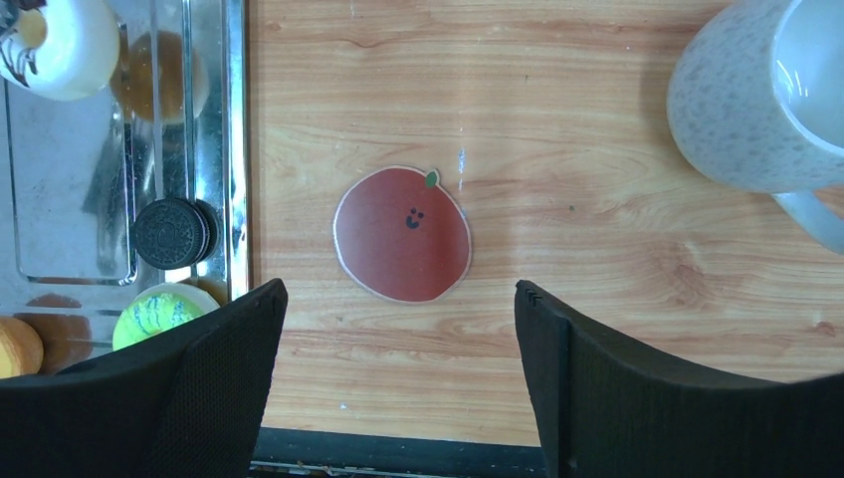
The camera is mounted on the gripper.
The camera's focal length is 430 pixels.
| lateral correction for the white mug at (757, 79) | right |
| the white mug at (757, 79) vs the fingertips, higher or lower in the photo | higher |
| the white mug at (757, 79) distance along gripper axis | 7.3 centimeters |
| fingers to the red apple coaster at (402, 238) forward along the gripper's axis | 9.0 centimeters |
